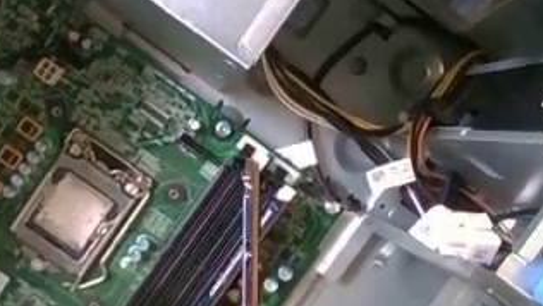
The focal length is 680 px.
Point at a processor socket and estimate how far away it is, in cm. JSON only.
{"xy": [95, 193], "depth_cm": 35.7}
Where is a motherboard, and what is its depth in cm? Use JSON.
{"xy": [11, 279], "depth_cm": 36.6}
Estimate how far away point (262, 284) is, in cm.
36.4
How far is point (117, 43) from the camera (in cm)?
35.5
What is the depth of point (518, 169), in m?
0.270
